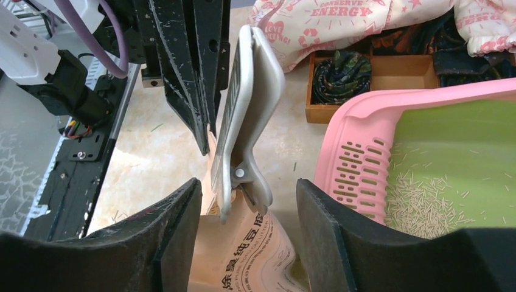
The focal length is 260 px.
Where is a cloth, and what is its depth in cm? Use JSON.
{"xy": [342, 72], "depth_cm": 36.5}
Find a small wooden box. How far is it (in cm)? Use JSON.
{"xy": [402, 72], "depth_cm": 40.0}
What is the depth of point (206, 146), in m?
0.200
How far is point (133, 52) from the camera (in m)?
0.295
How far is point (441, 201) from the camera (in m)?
0.332
